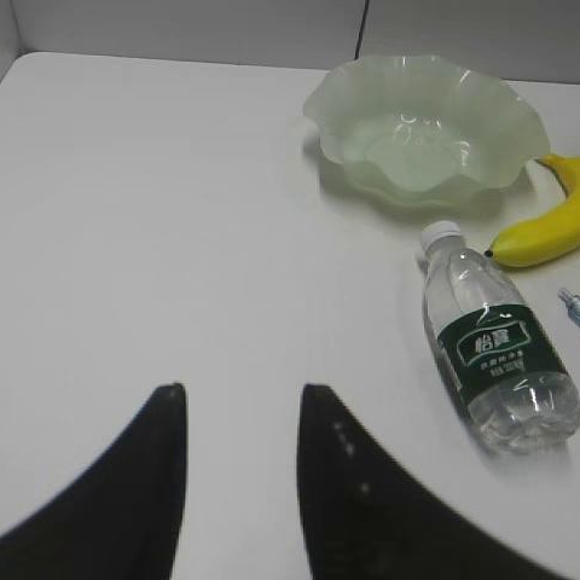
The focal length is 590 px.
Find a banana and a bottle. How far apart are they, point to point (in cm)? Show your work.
Banana: pixel (538, 241), depth ≈ 47.3 cm
Bottle: pixel (516, 392), depth ≈ 35.2 cm
Difference in the image plane ≈ 12.1 cm
Depth difference = 47.3 - 35.2 = 12.1 cm
Straight-line distance = √(difference in the image plane² + depth difference²) = √(12.1² + 12.1²) = 17.1 cm
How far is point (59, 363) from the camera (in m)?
0.416
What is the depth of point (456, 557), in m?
0.065
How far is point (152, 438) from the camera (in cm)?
9.4
